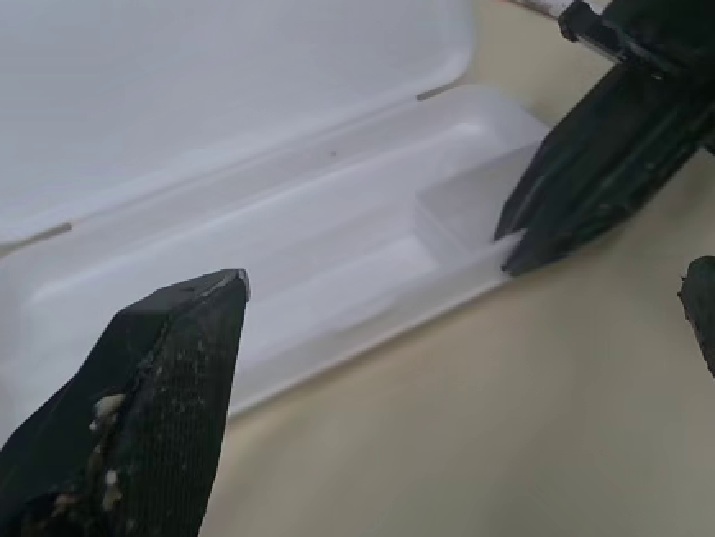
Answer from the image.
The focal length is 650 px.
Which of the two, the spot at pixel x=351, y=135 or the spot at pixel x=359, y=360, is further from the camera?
The spot at pixel x=351, y=135

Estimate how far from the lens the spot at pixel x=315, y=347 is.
0.205 metres

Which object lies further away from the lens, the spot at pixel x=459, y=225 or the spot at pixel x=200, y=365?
The spot at pixel x=459, y=225

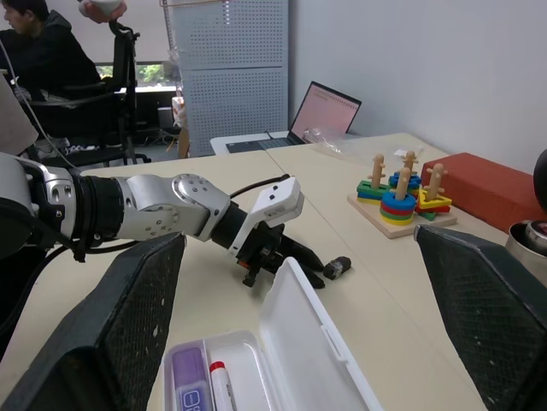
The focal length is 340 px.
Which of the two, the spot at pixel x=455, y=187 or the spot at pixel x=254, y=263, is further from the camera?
The spot at pixel x=455, y=187

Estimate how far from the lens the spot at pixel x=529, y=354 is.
0.060 metres

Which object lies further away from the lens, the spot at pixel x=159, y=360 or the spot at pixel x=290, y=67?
The spot at pixel x=290, y=67

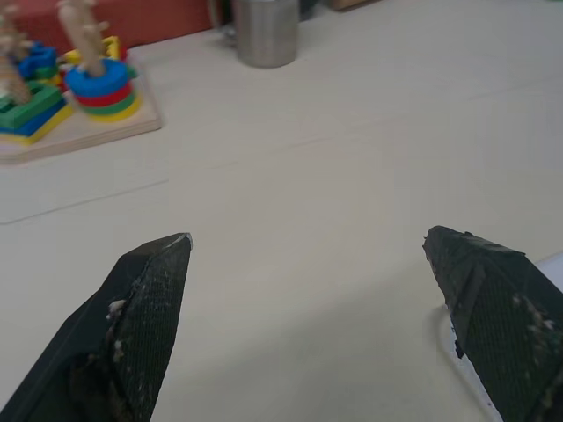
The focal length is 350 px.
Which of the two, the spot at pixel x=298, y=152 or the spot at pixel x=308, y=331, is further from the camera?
The spot at pixel x=298, y=152

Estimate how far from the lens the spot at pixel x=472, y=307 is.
0.078 metres

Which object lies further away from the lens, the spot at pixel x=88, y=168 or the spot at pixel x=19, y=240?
The spot at pixel x=88, y=168

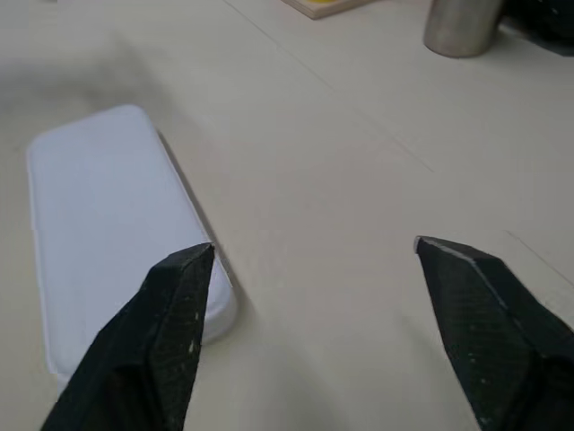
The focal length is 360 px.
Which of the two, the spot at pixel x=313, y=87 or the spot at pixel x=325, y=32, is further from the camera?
The spot at pixel x=325, y=32

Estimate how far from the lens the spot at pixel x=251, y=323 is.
0.190 metres

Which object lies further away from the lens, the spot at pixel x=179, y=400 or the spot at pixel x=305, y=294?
The spot at pixel x=305, y=294

